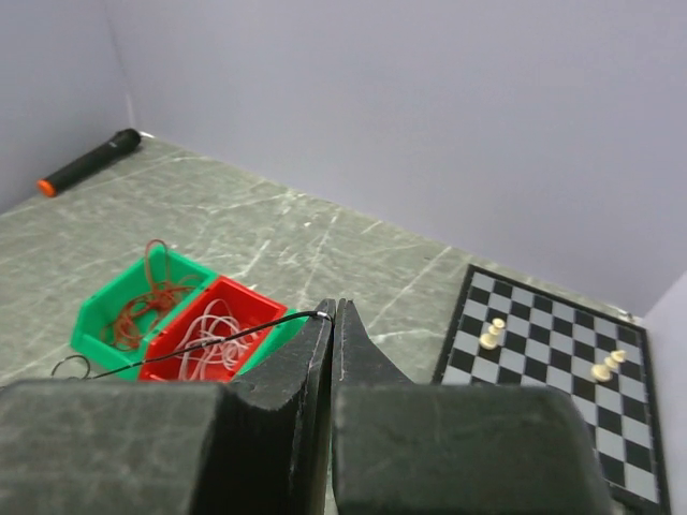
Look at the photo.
Question: From the camera, how far is the surface at (657, 200) in metres? Answer in JSON.
Answer: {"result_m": 0.629}

Question: Distance from camera: which is greater, the surface at (428, 438) or the surface at (239, 105)? Answer in JSON.
Answer: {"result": "surface at (239, 105)"}

Question: Which of the surface at (357, 476) or the surface at (176, 73) is the shorter distance from the camera? Answer in JSON.
Answer: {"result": "surface at (357, 476)"}

